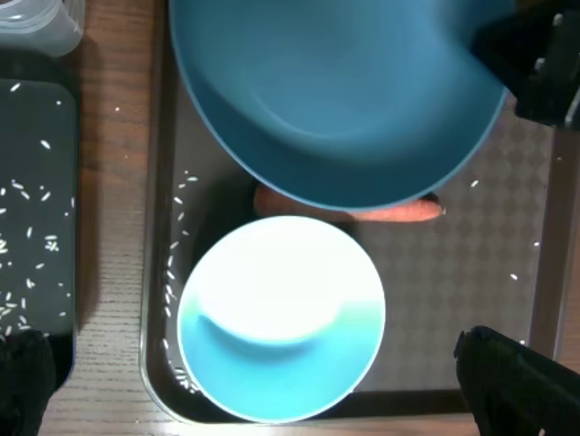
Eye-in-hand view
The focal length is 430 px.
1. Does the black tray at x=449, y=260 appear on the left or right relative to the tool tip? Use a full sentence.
To grasp the black tray at x=449, y=260, the jaws have to slide right.
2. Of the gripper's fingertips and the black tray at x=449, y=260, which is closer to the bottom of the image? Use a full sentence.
The gripper's fingertips are closer to the bottom edge than the black tray at x=449, y=260.
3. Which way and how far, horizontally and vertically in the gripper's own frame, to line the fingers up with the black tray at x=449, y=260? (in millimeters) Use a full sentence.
To line the gripper up with the black tray at x=449, y=260 in its own frame, it should move 141 mm right and 99 mm down.
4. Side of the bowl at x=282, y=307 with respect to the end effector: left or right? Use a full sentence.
With respect to the fingers, the bowl at x=282, y=307 is located on the right.
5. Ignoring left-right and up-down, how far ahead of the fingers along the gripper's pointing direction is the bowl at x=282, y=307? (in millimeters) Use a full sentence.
Along the gripper's pointing direction, the bowl at x=282, y=307 lies ahead of the fingertips by 153 mm.
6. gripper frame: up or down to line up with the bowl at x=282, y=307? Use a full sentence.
For pointing at the bowl at x=282, y=307, the required vertical shift in the tool frame is down.
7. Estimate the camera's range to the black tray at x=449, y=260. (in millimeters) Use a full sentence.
From the look of it, the black tray at x=449, y=260 is 304 mm from the camera.
